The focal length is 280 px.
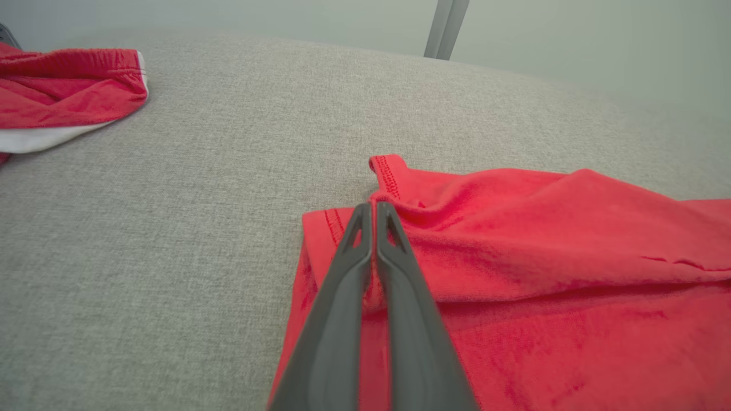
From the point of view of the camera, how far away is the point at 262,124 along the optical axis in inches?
7.96

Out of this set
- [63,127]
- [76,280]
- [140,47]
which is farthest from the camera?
[140,47]

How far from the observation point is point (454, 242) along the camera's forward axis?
134 mm

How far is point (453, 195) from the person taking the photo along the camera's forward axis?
0.518 ft

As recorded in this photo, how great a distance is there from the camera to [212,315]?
12.0 centimetres

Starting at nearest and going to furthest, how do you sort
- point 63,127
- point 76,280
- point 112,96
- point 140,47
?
point 76,280
point 63,127
point 112,96
point 140,47

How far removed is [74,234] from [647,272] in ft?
0.95

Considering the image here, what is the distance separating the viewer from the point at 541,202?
0.519 ft

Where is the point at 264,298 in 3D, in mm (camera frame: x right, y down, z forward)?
(-46, 47, 127)

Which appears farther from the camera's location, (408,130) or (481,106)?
(481,106)

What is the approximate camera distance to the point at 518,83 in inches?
12.61

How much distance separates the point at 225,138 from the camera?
0.19m

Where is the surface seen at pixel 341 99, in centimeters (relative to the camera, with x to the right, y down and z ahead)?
(-2.0, -8.4, 23.9)

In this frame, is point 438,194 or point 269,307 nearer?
point 269,307

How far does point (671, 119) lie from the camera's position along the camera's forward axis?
327 millimetres

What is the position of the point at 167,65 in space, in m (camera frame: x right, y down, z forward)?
(-0.175, -0.116, 0.241)

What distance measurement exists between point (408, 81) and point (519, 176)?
0.513ft

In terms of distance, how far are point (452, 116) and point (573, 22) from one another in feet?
1.98

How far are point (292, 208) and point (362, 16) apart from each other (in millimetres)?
564

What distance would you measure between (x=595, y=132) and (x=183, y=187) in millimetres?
354

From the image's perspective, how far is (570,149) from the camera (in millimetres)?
238

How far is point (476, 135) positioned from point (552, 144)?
0.231 ft

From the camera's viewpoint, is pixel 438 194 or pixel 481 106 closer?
pixel 438 194
